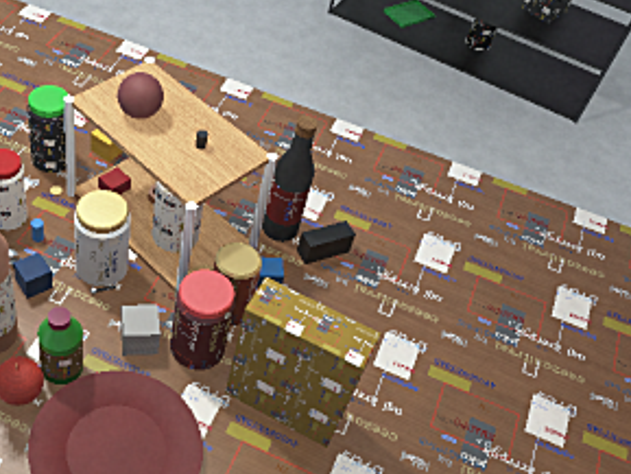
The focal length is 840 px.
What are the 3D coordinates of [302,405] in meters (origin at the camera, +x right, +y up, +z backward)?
(-0.018, -0.219, -1.103)

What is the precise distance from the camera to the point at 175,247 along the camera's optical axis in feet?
4.210

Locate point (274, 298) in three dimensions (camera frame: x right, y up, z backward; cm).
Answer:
(-5.2, -7.5, -103.8)

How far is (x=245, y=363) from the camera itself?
109.6cm

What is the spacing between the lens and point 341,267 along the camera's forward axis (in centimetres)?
136.1

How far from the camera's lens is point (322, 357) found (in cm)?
101.6

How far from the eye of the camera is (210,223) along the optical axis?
4.437 ft

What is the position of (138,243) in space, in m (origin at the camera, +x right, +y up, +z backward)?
(-0.277, -0.010, -1.296)

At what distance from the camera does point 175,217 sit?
4.037ft

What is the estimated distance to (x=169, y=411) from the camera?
1.117 meters

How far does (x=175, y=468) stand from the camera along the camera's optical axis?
106.8 cm

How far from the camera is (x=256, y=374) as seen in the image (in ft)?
3.614
